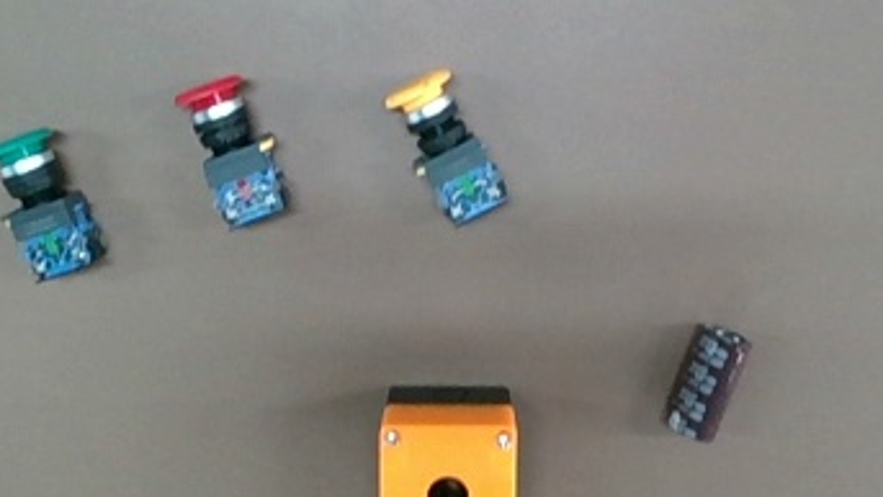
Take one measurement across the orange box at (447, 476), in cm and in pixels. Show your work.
Real size ≈ 7.2 cm
Opposite edges: (379, 476), (516, 476)
Apparent size = 516 − 379 = 137 px
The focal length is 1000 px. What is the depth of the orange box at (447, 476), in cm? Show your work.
Distance from the camera = focal length × real size / apparent size = 1000 × 7.2 / 137 = 52.6 cm
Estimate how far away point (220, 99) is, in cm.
52.7
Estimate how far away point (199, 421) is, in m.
0.581
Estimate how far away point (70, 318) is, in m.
0.571
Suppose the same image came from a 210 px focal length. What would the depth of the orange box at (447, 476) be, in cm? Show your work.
Distance from the camera = focal length × real size / apparent size = 210 × 7.2 / 137 = 11.0 cm
